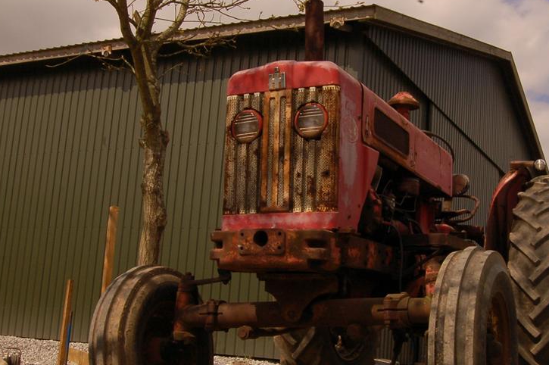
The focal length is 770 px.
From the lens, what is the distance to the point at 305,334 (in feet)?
22.6

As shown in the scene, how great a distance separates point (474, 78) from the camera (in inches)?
626

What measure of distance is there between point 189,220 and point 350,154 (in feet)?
24.1

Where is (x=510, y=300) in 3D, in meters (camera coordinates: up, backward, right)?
(-0.73, -4.70, 1.46)

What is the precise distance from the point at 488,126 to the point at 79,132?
29.5ft

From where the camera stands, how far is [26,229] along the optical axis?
45.7 feet

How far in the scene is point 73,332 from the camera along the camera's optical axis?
12666 millimetres

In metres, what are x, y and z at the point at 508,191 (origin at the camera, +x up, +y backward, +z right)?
(-0.07, -6.54, 2.02)

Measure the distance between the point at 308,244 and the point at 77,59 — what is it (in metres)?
10.3

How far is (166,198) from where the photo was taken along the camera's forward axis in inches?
480

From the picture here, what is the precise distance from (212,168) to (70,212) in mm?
3139

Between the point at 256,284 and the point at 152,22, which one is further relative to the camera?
the point at 256,284

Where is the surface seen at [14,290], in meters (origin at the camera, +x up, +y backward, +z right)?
(-1.88, -13.75, -4.53)

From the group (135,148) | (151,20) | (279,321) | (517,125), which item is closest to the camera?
(279,321)

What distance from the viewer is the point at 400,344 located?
546cm

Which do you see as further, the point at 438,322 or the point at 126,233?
the point at 126,233

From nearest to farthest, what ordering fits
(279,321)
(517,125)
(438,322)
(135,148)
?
(438,322)
(279,321)
(135,148)
(517,125)

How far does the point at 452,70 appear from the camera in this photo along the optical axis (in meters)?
14.6

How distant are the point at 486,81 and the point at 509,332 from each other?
12916 mm

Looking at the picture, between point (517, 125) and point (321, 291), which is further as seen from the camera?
point (517, 125)

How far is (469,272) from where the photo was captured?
4237 mm

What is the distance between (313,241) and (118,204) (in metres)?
8.88

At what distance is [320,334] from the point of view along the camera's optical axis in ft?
22.7
